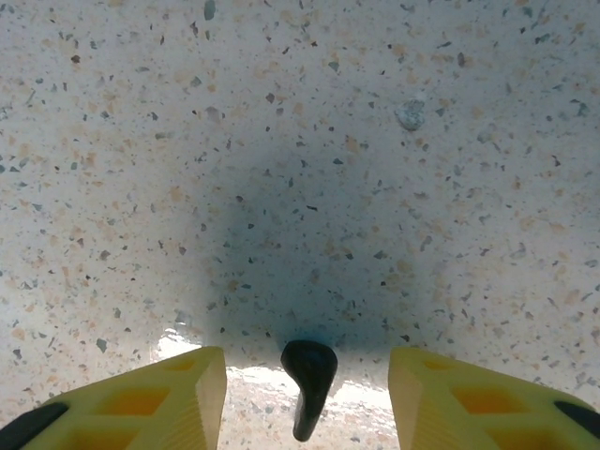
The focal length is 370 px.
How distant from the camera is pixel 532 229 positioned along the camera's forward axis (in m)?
0.10

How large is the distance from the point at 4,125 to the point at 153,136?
0.148 feet

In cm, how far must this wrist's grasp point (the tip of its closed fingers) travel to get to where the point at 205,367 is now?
2.7

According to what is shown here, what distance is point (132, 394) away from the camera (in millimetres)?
72

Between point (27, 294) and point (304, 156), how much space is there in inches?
3.79

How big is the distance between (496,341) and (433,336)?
19 mm

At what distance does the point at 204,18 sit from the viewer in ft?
0.34

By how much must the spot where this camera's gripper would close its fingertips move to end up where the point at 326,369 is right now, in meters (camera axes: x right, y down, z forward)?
(0.006, 0.006, 0.012)

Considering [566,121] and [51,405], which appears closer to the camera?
[51,405]

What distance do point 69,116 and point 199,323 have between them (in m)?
0.07

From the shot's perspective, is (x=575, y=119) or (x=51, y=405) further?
(x=575, y=119)

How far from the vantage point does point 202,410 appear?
7.6cm

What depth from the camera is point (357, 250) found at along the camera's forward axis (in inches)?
4.25

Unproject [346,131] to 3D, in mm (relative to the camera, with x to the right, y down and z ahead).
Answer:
(13, -28, 104)

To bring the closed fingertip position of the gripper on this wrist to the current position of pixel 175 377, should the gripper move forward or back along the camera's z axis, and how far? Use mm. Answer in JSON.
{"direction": "back", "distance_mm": 19}

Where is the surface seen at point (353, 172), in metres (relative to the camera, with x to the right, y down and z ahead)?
(0.015, -0.016, 0.106)

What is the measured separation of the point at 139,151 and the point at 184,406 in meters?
0.07

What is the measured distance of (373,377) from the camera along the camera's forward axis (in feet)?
0.37

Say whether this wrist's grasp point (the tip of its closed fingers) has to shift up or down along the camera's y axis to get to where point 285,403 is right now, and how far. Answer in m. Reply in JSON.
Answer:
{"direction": "down", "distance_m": 0.020}

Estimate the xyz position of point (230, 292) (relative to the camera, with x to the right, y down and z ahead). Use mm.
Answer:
(-21, 19, 111)

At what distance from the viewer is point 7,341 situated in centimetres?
11.6

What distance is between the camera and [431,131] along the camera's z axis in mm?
103

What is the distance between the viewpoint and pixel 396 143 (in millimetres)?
104
